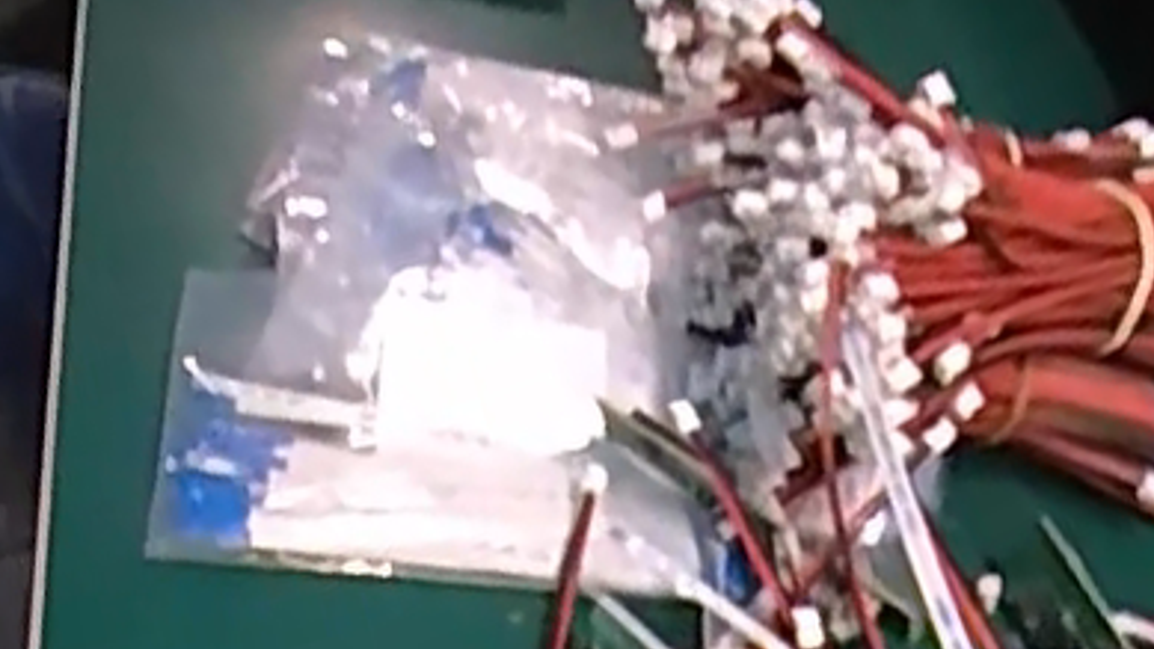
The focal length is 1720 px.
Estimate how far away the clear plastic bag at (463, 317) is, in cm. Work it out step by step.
Edges: (145, 539), (711, 539)
Actual size ≈ 13.8 cm
Size in the image = 711 - 145 = 566 px
Distance = focal length * actual size / size in the image = 1720 * 13.8 / 566 = 41.9 cm
